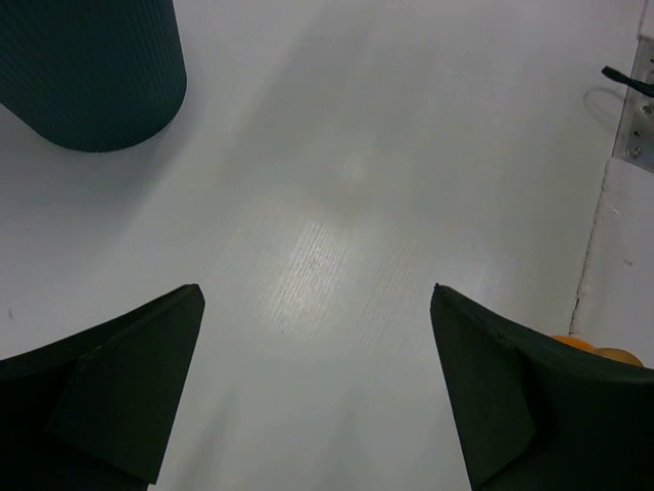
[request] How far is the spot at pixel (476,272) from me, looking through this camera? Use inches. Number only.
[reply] 15.5
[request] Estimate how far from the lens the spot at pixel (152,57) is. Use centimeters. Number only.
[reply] 32.7
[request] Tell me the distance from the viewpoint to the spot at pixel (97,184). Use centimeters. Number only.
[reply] 37.8
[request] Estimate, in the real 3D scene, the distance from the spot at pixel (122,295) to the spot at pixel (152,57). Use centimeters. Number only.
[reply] 20.2
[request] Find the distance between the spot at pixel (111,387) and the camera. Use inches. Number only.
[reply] 3.5
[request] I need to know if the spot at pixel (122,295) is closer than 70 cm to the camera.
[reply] Yes
